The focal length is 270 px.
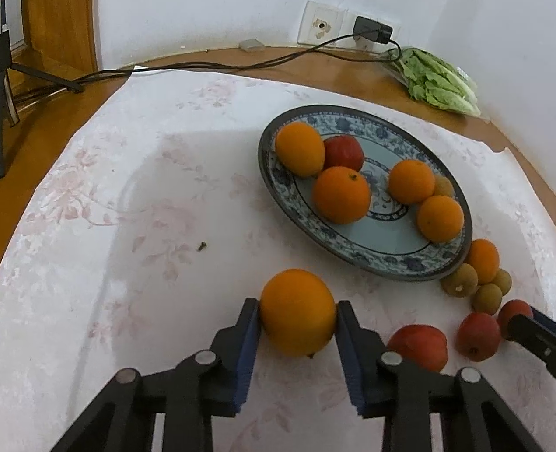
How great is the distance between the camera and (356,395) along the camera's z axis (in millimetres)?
69

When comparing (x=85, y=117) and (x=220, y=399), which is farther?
(x=85, y=117)

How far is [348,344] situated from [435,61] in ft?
1.69

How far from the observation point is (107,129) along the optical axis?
0.19 metres

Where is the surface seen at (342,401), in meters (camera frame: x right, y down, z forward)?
(0.030, 0.085, 0.108)

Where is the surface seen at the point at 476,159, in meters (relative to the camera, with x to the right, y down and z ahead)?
(0.267, -0.094, 0.286)

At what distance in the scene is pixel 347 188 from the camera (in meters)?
0.15

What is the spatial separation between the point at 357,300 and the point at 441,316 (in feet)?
0.20

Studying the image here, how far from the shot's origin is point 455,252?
0.16m

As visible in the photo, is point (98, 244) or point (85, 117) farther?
point (85, 117)

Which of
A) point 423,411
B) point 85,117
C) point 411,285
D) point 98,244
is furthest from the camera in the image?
point 85,117

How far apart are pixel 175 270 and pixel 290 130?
0.11m

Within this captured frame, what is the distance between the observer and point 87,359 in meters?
0.10

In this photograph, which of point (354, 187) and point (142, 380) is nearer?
point (142, 380)

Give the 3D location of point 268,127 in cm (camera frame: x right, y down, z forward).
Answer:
(-0.8, -7.1, 18.7)

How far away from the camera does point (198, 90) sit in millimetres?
248

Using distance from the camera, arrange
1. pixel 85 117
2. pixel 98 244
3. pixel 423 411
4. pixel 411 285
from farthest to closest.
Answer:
pixel 85 117
pixel 411 285
pixel 98 244
pixel 423 411

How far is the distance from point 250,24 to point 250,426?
474 mm

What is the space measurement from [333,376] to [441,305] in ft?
0.29

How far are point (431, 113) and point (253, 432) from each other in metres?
0.46

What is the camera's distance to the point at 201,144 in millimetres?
194

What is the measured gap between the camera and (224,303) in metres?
0.13

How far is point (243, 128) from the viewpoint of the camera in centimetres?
21.5
